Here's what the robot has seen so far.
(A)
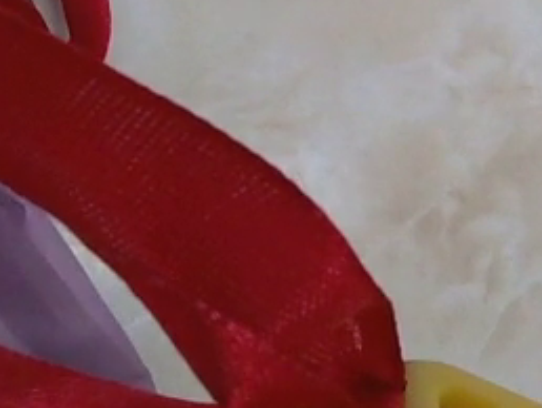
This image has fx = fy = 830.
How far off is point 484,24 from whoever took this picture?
roughly 8.1 inches

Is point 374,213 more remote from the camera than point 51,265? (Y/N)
Y

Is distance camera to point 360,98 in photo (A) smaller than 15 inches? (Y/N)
Y

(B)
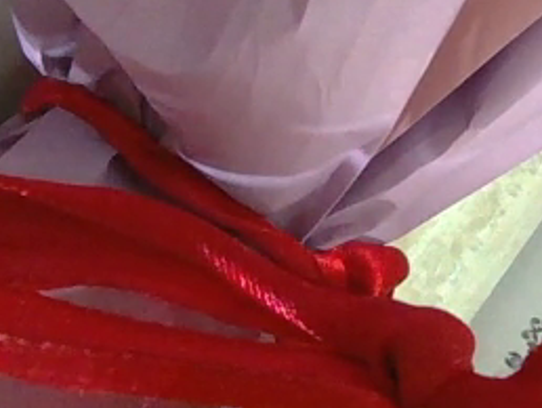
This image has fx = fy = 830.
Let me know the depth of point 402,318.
roughly 3.4 inches

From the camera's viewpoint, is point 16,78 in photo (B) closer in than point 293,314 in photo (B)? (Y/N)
N

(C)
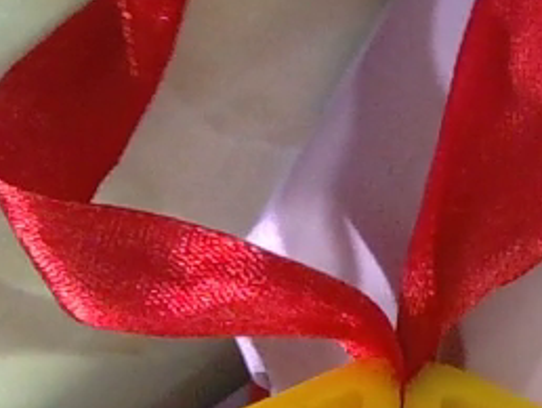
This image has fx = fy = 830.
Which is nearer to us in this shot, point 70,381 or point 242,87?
point 242,87

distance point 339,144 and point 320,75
roughly 0.4 inches

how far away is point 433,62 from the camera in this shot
roughly 3.9 inches

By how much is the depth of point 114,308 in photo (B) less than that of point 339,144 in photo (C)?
0.9 inches

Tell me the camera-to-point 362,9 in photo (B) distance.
roughly 3.2 inches

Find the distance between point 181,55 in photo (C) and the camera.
roughly 4.0 inches

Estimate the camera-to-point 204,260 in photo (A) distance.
roughly 2.9 inches

